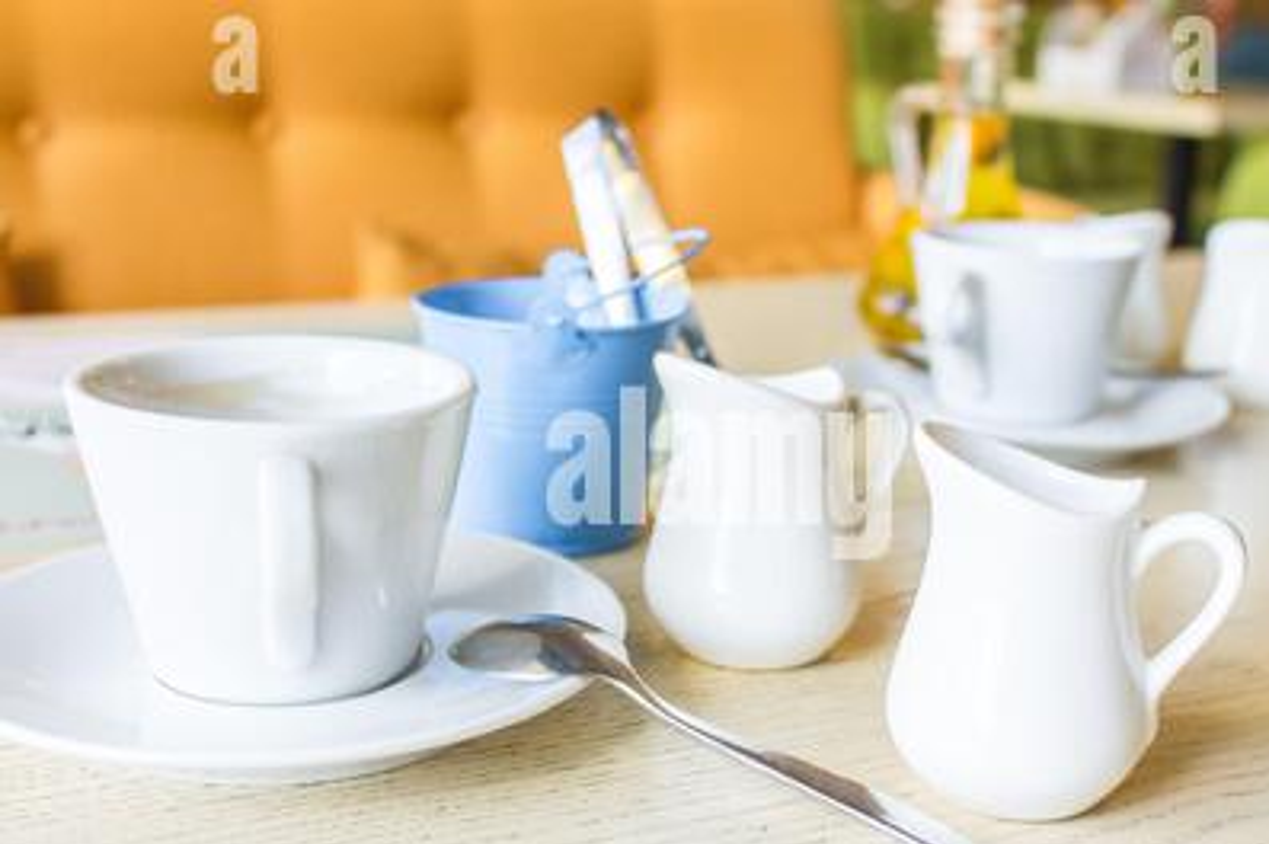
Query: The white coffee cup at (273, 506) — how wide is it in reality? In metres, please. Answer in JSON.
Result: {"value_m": 0.088}
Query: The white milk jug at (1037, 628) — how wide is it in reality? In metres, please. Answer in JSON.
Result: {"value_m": 0.074}
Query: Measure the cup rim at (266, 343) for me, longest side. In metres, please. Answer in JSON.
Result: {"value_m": 0.090}
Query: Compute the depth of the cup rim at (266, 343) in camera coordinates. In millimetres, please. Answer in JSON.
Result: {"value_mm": 600}
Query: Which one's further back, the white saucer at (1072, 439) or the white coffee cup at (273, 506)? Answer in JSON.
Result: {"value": "white saucer"}
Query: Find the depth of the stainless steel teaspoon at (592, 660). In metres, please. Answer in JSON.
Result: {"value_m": 0.580}
